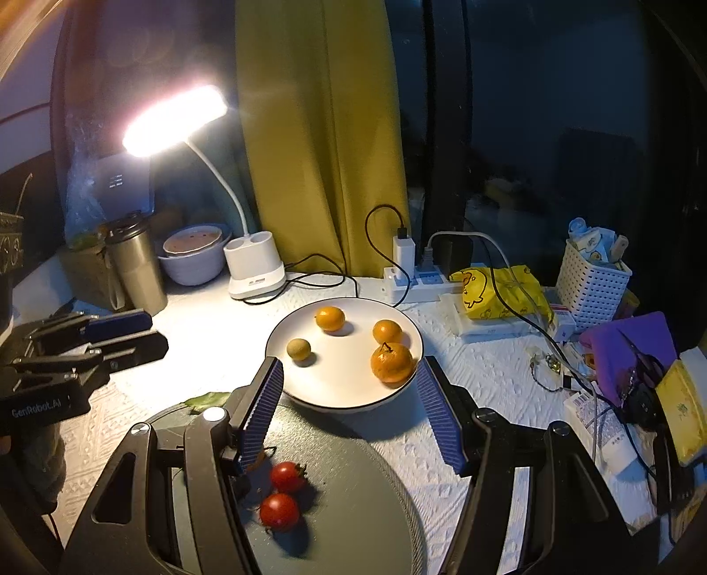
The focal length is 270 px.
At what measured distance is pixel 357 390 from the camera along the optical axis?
0.891 feet

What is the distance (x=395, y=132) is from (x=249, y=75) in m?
0.23

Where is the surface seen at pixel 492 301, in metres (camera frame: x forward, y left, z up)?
(0.309, -0.178, -0.015)

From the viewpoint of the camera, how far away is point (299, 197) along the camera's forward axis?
1.344ft

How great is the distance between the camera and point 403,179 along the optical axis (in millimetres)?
355

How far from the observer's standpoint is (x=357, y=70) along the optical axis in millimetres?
272

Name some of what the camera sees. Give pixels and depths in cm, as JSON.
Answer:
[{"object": "white plate", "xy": [349, 389], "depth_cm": 27.3}]

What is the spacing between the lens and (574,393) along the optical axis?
223 millimetres

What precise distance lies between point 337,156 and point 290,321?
245 mm

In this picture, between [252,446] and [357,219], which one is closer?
[252,446]

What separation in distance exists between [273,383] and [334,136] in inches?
14.11

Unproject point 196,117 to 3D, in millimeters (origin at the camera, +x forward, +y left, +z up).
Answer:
(240, 184, 205)

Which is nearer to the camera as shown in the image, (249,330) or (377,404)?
(377,404)

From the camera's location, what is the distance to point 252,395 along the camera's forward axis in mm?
86

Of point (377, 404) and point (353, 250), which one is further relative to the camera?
point (353, 250)

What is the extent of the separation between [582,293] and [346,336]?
1.113 feet

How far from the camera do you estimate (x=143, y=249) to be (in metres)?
0.33

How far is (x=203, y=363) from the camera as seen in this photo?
305 mm
